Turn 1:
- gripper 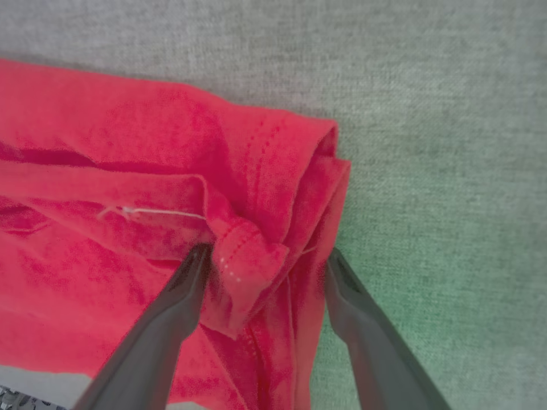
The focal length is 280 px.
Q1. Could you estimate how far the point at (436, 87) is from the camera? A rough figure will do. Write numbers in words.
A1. eight centimetres

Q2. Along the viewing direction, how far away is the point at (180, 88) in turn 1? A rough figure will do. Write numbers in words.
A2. nine centimetres

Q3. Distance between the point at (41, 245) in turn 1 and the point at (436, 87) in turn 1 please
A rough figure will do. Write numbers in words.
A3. fifteen centimetres

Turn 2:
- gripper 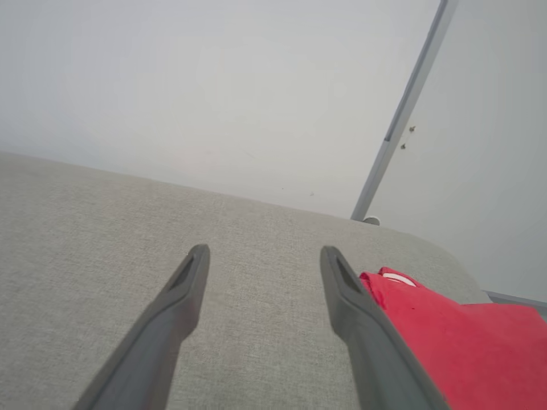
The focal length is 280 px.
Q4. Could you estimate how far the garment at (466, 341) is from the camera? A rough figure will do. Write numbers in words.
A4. twenty-four centimetres

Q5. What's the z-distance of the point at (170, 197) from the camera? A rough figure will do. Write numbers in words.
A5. thirty-nine centimetres

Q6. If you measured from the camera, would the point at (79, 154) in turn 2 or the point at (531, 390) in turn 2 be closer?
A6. the point at (531, 390) in turn 2

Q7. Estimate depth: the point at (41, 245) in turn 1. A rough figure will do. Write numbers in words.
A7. eleven centimetres

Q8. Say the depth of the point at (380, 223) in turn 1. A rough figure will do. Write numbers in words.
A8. nine centimetres

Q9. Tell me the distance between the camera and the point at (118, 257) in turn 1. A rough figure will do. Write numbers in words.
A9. ten centimetres

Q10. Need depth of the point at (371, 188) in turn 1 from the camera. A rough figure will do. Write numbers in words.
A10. nine centimetres

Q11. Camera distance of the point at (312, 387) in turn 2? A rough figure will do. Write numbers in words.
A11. twenty-one centimetres

